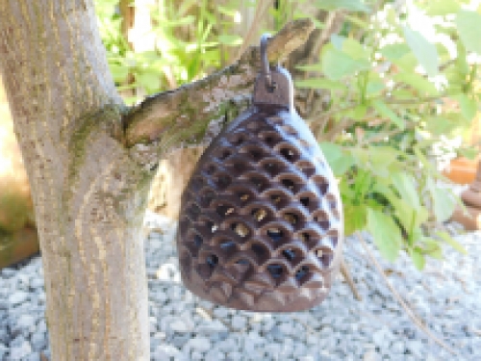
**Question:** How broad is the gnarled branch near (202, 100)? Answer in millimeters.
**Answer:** approximately 40 millimeters

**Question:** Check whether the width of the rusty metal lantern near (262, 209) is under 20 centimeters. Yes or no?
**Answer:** yes

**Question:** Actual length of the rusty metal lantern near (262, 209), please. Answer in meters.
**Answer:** approximately 0.182 meters

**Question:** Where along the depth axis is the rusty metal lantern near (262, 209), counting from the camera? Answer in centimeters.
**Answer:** approximately 43.2 centimeters

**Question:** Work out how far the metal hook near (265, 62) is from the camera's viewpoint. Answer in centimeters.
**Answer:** approximately 44.1 centimeters

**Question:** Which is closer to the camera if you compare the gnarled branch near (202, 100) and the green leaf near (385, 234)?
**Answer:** the gnarled branch

